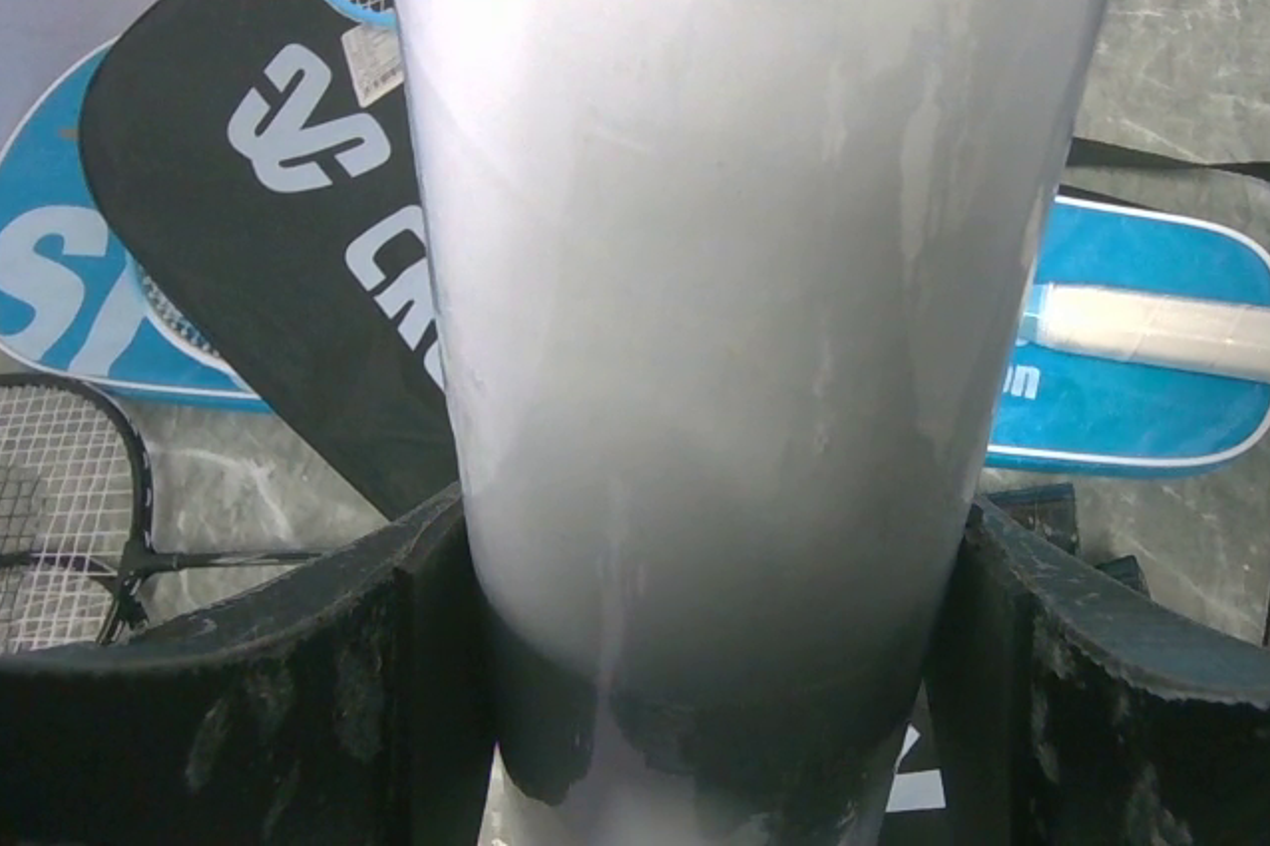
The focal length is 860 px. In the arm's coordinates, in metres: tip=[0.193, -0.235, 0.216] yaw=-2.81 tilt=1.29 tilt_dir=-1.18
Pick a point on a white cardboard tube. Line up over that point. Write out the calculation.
White cardboard tube: pixel (735, 289)
Spot straight below the gripper: (725, 474)
Offset right in the picture ~ 0.022 m
Offset up in the picture ~ -0.010 m, after correcting for the viewing angle (in raw pixels, the point is above the landing spot)
Picture right, in the arm's axes = (cos(yaw), sin(yaw)) = (cos(-2.81), sin(-2.81)) = (-0.946, -0.326)
Picture up, in the arm's axes = (-sin(yaw), cos(yaw)) = (0.326, -0.946)
Move = offset right * picture right + offset up * picture up = 0.022 * (-0.946, -0.326) + (-0.010) * (0.326, -0.946) = (-0.024, 0.002) m
New position = tip + move = (0.193, -0.235) + (-0.024, 0.002) = (0.169, -0.233) m
Distance to move = sqrt((-0.024)**2 + 0.002**2) = 0.024 m
Already lined up (within 0.02 m)? 0.024 >= 0.02, so no
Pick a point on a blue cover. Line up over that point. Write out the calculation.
Blue cover: pixel (1153, 428)
Spot straight below the gripper: (725, 474)
Offset right in the picture ~ 0.114 m
Offset up in the picture ~ 0.063 m
Picture right, in the arm's axes = (cos(yaw), sin(yaw)) = (cos(-2.81), sin(-2.81)) = (-0.946, -0.326)
Picture up, in the arm's axes = (-sin(yaw), cos(yaw)) = (0.326, -0.946)
Move = offset right * picture right + offset up * picture up = 0.114 * (-0.946, -0.326) + 0.063 * (0.326, -0.946) = (-0.087, -0.097) m
New position = tip + move = (0.193, -0.235) + (-0.087, -0.097) = (0.106, -0.332) m
Distance to move = sqrt((-0.087)**2 + (-0.097)**2) = 0.130 m
Already lined up (within 0.02 m)? 0.130 >= 0.02, so no
